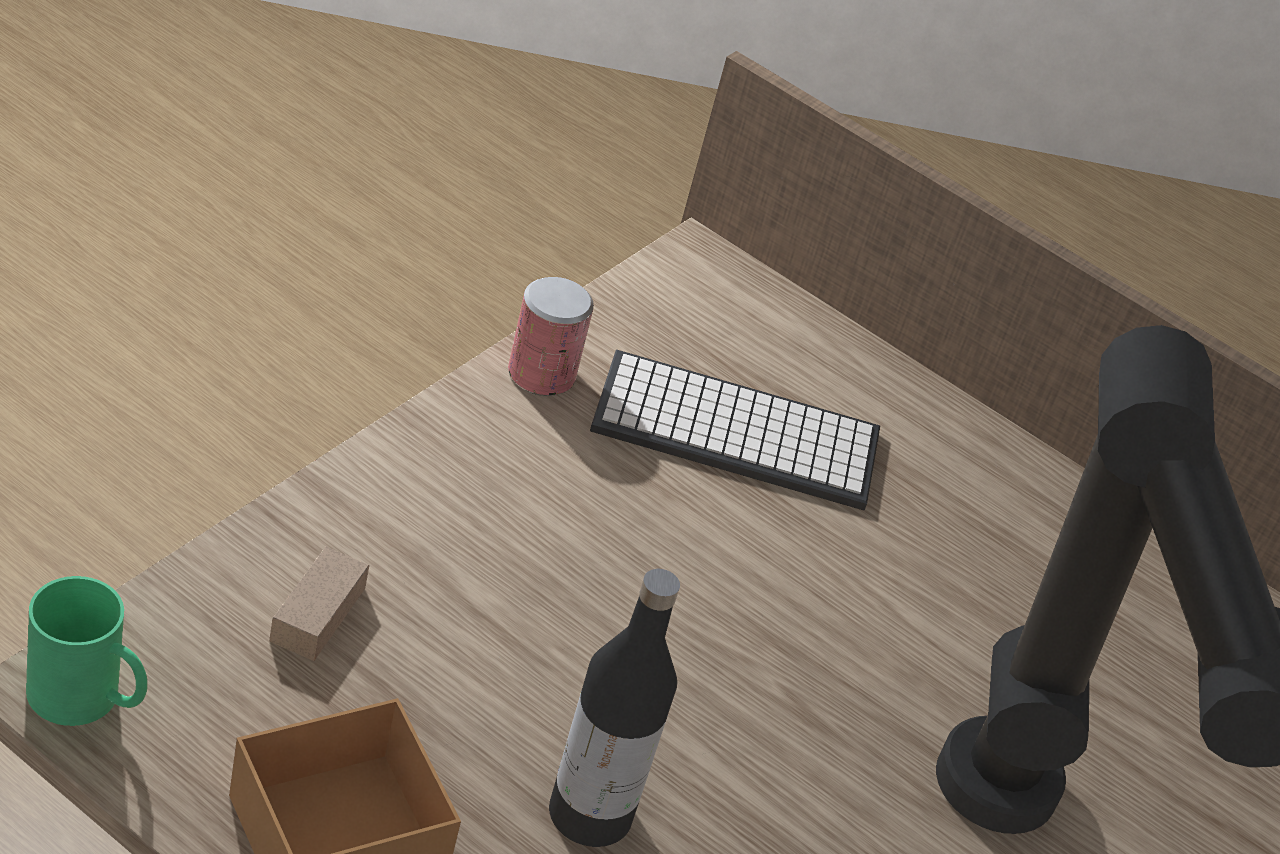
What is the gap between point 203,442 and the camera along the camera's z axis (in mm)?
3365

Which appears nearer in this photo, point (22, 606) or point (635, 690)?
point (635, 690)

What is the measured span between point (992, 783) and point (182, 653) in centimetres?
75.1

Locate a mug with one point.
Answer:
(79,668)

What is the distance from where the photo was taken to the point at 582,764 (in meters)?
1.904

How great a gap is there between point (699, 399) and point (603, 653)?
1.993 feet

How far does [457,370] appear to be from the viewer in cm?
238.8

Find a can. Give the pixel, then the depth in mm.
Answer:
[550,336], 2326 mm

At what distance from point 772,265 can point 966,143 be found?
6.150ft

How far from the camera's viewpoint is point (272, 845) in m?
1.835

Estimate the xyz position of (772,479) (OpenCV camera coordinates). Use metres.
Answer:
(0.139, 0.055, 2.352)

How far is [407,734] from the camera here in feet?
6.318

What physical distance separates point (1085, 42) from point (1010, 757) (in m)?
2.529

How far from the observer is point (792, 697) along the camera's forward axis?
214.2cm

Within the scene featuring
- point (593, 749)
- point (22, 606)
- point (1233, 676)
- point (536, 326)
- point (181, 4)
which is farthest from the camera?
point (181, 4)

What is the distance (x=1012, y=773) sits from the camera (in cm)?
204.9

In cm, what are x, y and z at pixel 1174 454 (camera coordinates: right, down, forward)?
(42.0, 2.2, 176.1)

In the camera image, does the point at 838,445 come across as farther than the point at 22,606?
No

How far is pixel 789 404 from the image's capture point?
243.8 centimetres
